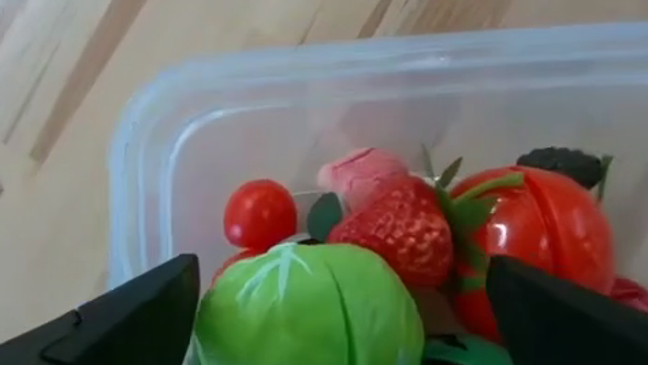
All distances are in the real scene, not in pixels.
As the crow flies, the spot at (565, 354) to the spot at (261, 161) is 4.8 inches.
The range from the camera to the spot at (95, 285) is 6.5 inches.
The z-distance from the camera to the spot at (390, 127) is 7.0 inches.
